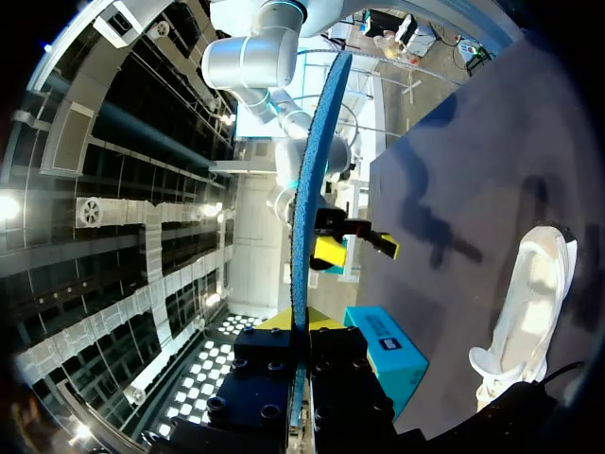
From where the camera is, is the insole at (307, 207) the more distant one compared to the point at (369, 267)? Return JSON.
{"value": false}
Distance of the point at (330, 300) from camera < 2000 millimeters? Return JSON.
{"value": false}
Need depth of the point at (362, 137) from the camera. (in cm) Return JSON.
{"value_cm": 301.2}
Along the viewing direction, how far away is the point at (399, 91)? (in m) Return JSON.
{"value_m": 1.854}
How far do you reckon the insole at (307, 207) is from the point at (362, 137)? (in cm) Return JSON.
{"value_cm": 349.5}
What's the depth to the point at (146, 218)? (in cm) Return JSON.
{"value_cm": 391.7}
